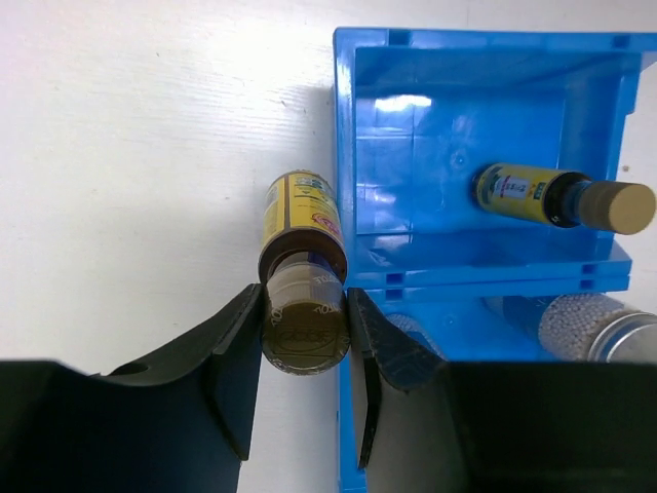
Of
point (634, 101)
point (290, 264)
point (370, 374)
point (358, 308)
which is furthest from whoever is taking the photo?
point (634, 101)

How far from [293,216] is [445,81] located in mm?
230

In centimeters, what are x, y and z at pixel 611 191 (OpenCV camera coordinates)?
(16.1, -3.3, 22.1)

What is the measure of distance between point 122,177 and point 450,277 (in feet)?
0.88

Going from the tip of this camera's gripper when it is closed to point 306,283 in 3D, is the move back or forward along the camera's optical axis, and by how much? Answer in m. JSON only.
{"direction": "back", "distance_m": 0.022}

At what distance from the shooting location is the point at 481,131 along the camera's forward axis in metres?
0.35

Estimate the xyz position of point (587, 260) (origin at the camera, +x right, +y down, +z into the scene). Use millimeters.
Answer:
(182, 7, 272)

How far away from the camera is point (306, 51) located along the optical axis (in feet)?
1.06

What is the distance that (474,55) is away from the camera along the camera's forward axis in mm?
243

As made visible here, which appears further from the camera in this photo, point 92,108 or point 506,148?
point 506,148

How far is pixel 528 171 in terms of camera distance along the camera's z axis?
0.966ft

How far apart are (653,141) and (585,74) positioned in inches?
5.24

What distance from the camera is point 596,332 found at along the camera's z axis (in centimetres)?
24.9

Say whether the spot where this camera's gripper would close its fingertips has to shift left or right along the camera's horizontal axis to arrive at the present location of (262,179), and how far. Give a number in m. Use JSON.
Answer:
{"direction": "left", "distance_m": 0.044}

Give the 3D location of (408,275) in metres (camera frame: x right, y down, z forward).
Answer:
(0.055, 0.016, 0.256)

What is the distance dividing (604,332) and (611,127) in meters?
0.17

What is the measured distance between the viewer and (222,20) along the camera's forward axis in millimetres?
312

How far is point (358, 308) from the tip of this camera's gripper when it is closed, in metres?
0.04

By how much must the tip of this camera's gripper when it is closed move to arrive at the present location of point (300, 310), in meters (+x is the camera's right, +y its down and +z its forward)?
(-0.001, 0.001, -0.029)

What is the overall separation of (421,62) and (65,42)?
267 millimetres

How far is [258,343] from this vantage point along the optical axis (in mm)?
131

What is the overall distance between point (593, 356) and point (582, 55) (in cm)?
18.5

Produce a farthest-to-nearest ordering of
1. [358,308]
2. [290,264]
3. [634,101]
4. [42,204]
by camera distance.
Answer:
1. [42,204]
2. [634,101]
3. [290,264]
4. [358,308]

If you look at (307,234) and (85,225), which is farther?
(85,225)

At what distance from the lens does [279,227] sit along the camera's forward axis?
0.533ft

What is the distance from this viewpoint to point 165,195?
33.8 centimetres

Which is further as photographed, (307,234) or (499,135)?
(499,135)
